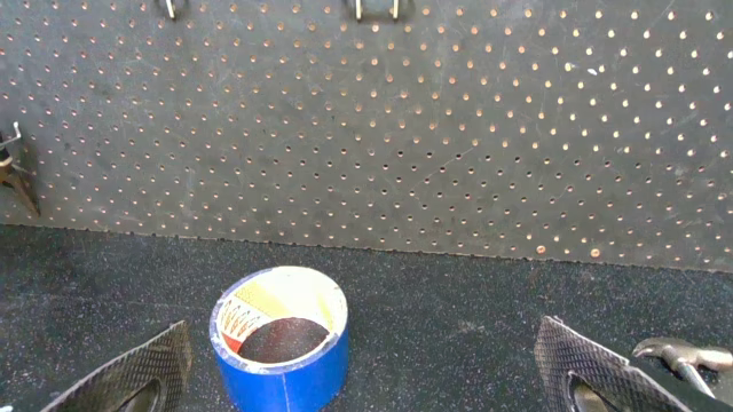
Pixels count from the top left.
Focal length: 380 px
depth at the tape roll at 278,337 (cm) = 29
TCP centering move for the tape roll at 278,337 (cm; use signs: + is right and down) = (-7, 15)
